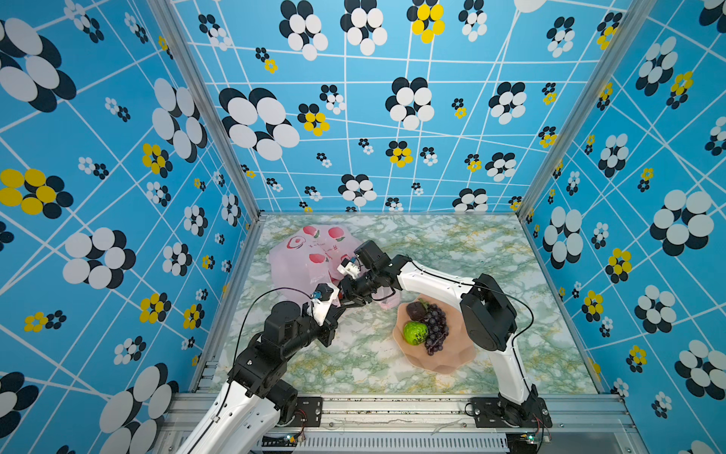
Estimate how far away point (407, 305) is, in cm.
89.1
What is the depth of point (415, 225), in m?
1.189
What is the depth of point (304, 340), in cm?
61.0
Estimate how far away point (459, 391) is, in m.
0.788
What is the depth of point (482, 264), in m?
1.063
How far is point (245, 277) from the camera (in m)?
1.039
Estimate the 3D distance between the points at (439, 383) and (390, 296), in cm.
30.2
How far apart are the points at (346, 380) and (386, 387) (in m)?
0.118
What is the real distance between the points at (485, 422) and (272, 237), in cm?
95.8
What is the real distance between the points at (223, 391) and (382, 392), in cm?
44.7
